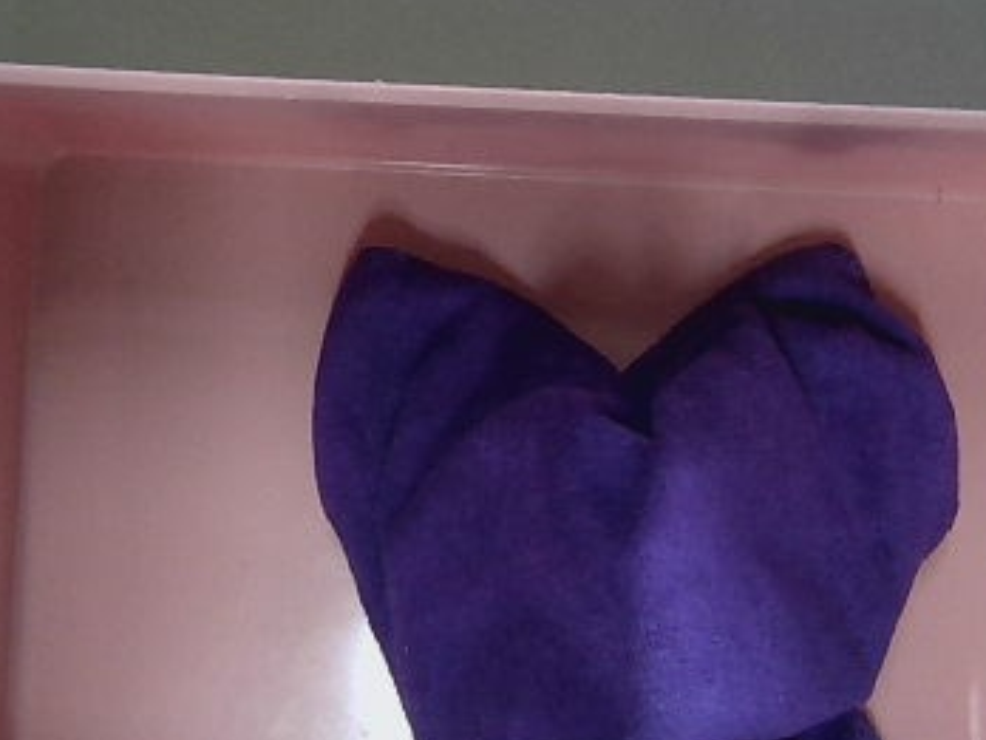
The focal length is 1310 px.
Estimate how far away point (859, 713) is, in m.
0.351
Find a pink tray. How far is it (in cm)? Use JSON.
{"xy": [89, 670], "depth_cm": 36.5}
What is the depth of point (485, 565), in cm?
31.0
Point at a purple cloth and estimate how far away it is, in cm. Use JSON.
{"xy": [638, 576], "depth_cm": 27.9}
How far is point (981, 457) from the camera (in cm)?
36.3
